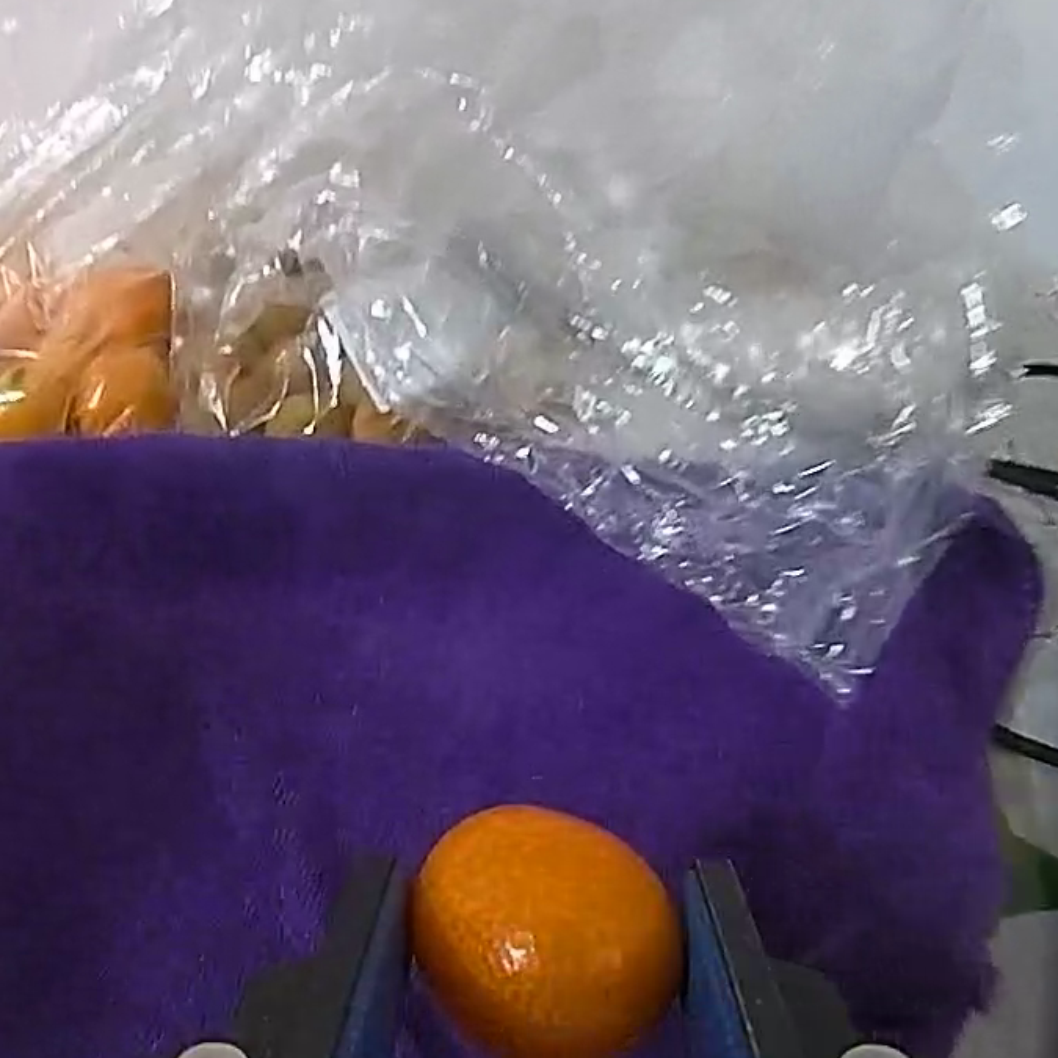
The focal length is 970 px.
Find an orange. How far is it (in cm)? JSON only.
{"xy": [544, 930], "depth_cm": 10.7}
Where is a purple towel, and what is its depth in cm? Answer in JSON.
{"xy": [22, 746], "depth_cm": 20.6}
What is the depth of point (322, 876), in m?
0.182
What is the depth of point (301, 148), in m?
0.233
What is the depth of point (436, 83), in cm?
21.1
